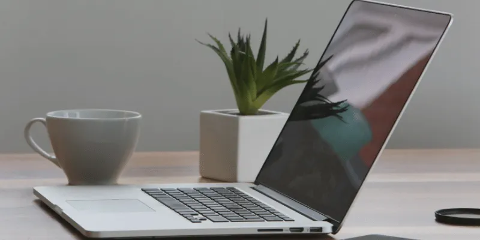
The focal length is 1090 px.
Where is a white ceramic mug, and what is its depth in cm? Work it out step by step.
Pixel: (89, 143)
Edge pixels: (26, 139), (136, 144)
Apparent span = √((136 - 26)² + (144 - 139)²) = 110 px
Real span ≈ 11.5 cm
Distance = focal length × real span / apparent span = 1090 × 11.5 / 110 = 114.0 cm
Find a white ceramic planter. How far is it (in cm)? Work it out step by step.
Pixel: (236, 143)
Edge pixels: (200, 164), (288, 114)
Apparent span = √((288 - 200)² + (164 - 114)²) = 101 px
Real span ≈ 11.1 cm
Distance = focal length × real span / apparent span = 1090 × 11.1 / 101 = 119.8 cm
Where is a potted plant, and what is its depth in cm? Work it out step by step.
Pixel: (248, 120)
Edge pixels: (223, 179), (266, 20)
Apparent span = √((266 - 223)² + (179 - 20)²) = 165 px
Real span ≈ 18.3 cm
Distance = focal length × real span / apparent span = 1090 × 18.3 / 165 = 120.9 cm
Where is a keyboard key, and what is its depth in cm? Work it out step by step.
Pixel: (172, 203)
Edge pixels: (156, 198), (188, 208)
Apparent span = √((188 - 156)² + (208 - 198)²) = 34 px
Real span ≈ 3.1 cm
Distance = focal length × real span / apparent span = 1090 × 3.1 / 34 = 99.4 cm
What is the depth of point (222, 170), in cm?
120.1
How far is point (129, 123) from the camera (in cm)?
113.9
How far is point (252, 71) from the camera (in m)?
1.204
